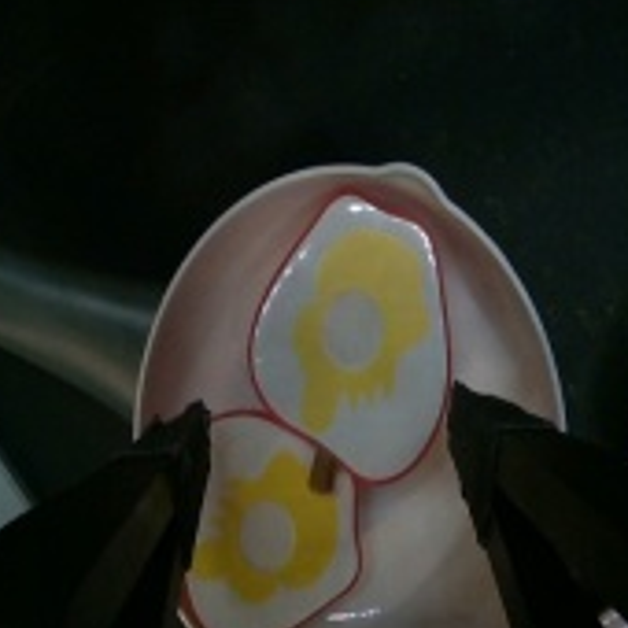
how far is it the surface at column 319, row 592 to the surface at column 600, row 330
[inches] Approximately 4.0in.
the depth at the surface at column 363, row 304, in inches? 6.3in.
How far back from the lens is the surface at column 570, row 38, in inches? Estimated at 6.8in.
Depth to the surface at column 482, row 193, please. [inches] Maybe 7.0in.
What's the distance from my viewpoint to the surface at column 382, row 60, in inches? It's 7.2in away.
